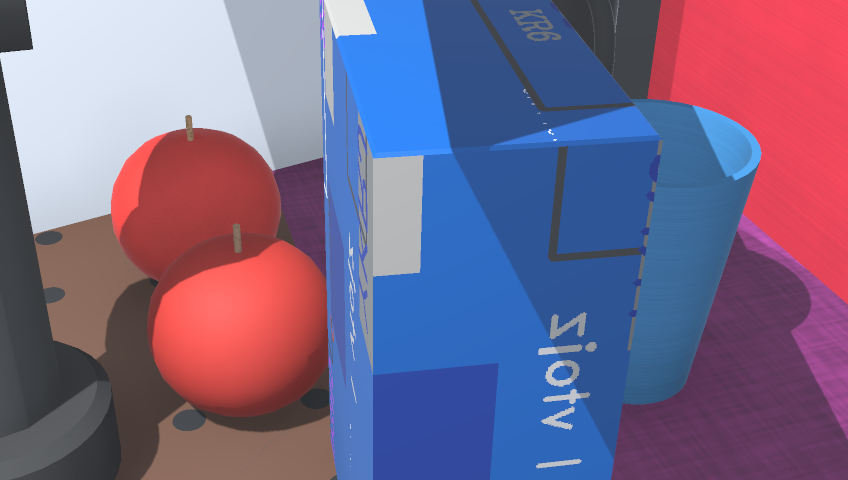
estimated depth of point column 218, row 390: 37.2 centimetres
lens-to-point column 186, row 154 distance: 43.8 centimetres
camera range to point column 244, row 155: 44.8 centimetres
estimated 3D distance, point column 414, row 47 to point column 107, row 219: 29.0 centimetres
